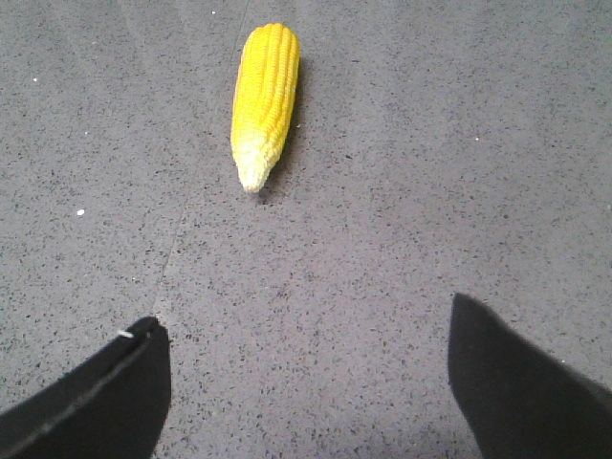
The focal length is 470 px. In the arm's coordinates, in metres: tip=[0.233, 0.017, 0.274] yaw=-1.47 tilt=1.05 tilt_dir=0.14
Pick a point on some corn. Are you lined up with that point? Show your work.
Corn: at (265, 104)
Spot straight below the gripper: below the picture
Error right in the picture ≈ -0.040 m
Error up in the picture ≈ 0.250 m
Picture right, in the arm's axes = (cos(yaw), sin(yaw)) = (cos(-1.47), sin(-1.47)) = (0.101, -0.995)
Picture up, in the arm's axes = (-sin(yaw), cos(yaw)) = (0.995, 0.101)
Move = error right * picture right + error up * picture up = -0.040 * (0.101, -0.995) + 0.250 * (0.995, 0.101) = (0.245, 0.065) m
New position = tip + move = (0.233, 0.017) + (0.245, 0.065) = (0.478, 0.082) m
Length of the move = sqrt(0.245^2 + 0.065^2) = 0.253 m
Lined up (within 0.02 m)? 0.253 >= 0.02, so no
